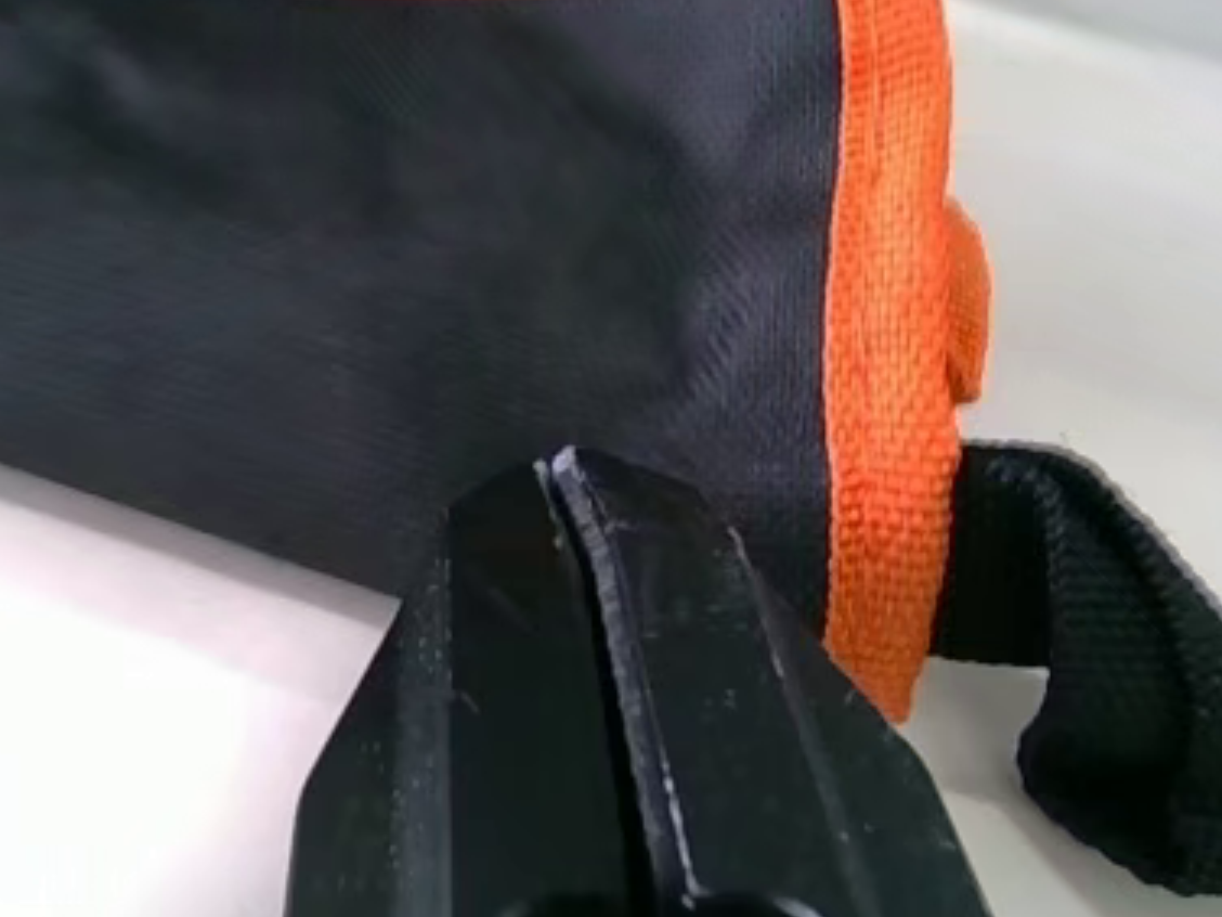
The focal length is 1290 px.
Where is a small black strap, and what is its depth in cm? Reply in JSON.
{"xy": [1174, 752], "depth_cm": 9.4}
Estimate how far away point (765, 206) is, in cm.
10.7
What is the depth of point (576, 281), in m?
0.111
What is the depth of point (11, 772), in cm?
9.9
